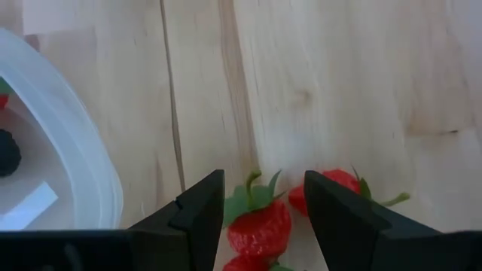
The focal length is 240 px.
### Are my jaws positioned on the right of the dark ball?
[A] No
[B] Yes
B

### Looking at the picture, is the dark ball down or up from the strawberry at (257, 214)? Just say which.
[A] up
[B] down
A

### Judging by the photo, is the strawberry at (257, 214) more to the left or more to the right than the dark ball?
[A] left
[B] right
B

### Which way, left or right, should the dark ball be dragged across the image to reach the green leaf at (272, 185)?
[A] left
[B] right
B

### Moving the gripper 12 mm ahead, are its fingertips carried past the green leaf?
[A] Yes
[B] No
B

